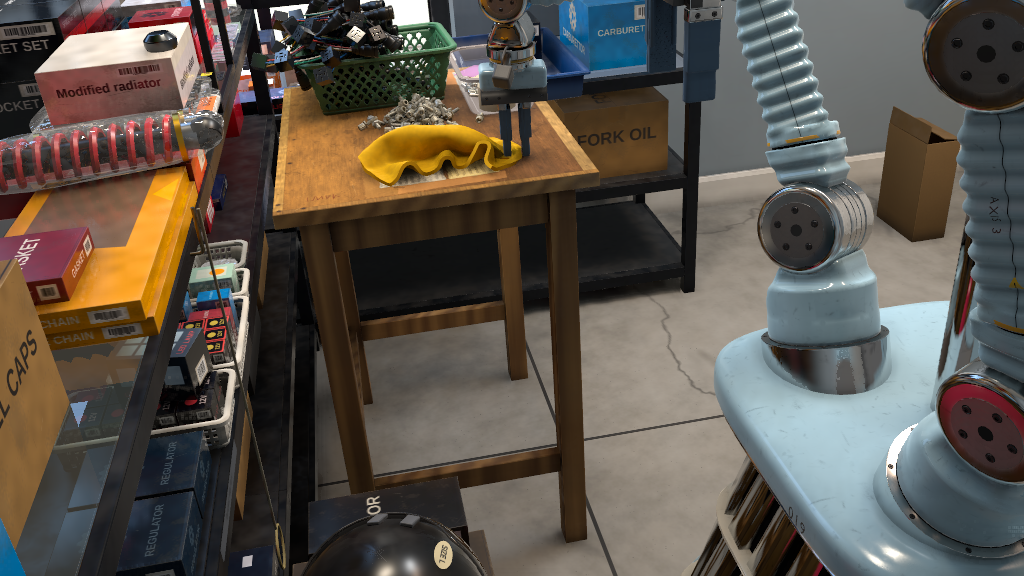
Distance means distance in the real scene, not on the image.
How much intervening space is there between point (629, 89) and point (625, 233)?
43.4 centimetres

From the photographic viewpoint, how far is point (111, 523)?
1.854ft

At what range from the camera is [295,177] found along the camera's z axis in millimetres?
1369

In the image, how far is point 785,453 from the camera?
1.07 meters

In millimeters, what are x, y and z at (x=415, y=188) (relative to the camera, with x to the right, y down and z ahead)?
(-136, -140, 1302)

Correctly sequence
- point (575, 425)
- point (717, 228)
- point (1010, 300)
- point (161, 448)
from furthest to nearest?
point (717, 228)
point (575, 425)
point (161, 448)
point (1010, 300)

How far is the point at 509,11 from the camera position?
1.25 meters

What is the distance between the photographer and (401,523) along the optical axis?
94.6 cm

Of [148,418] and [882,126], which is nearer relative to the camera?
[148,418]

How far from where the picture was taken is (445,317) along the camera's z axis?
6.663ft

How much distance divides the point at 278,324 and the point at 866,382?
1085 mm

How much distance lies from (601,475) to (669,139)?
1288 mm

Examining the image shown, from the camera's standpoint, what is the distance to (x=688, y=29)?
80.0 centimetres

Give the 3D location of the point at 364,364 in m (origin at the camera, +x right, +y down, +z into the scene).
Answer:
(-0.325, 0.168, 2.037)

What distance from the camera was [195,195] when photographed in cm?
100.4

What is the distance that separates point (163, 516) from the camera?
839mm

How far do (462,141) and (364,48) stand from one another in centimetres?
30.5

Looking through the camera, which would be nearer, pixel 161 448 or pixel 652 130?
pixel 161 448

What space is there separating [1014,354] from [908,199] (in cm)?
196.1

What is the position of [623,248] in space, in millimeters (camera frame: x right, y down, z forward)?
(302, -107, 2507)

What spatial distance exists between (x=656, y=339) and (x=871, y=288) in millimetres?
1104

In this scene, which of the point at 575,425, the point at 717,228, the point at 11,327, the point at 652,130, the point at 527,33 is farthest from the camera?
the point at 717,228

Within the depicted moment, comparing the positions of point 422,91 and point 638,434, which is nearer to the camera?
point 422,91
